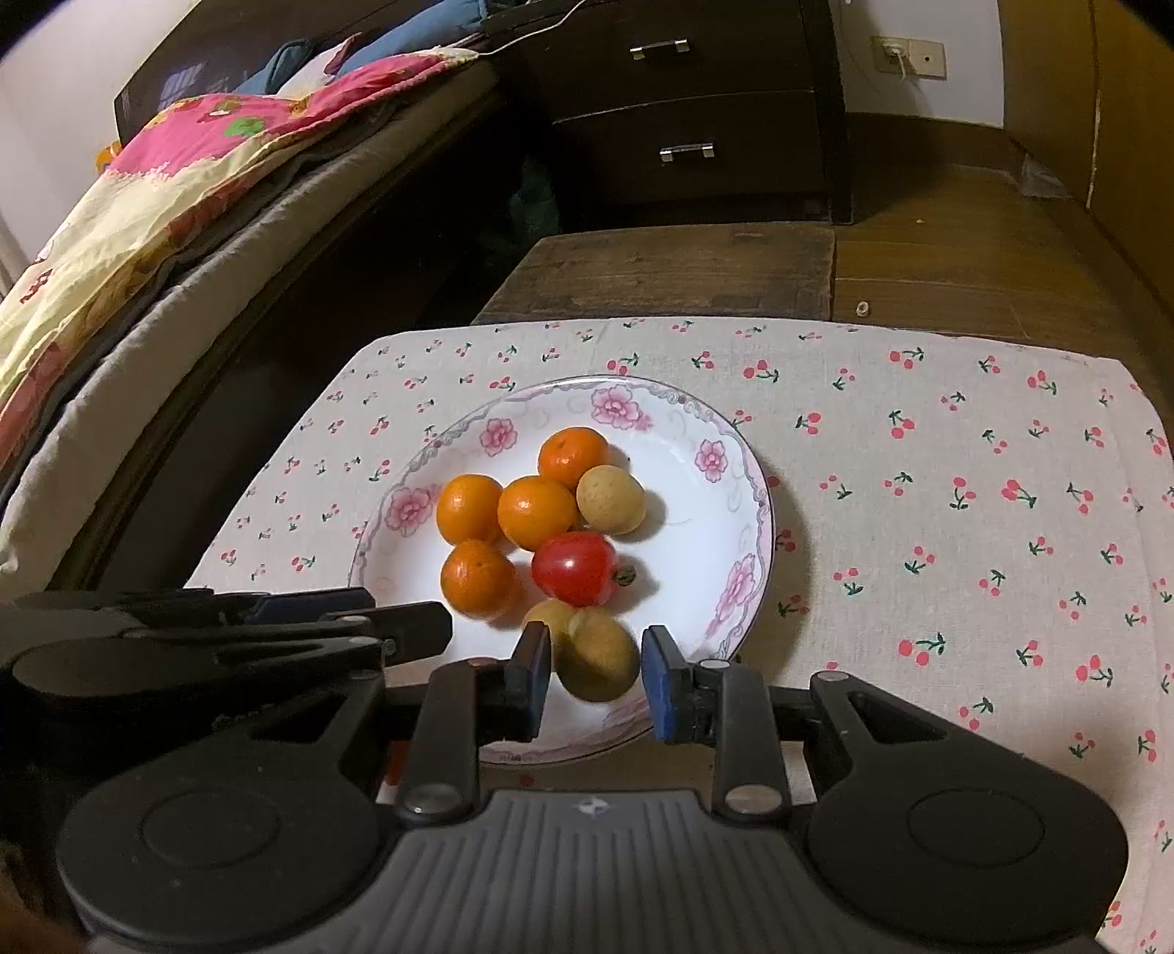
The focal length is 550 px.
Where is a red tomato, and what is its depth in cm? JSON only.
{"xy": [574, 567], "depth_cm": 21.0}
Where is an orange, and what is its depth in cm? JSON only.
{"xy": [478, 578], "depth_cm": 21.8}
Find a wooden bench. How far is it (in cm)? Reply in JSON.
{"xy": [676, 272], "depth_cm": 39.0}
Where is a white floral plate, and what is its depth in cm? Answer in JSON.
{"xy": [734, 470], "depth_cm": 21.8}
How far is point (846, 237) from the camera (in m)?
0.81
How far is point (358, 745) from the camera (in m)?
0.07
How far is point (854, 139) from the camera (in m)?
0.94
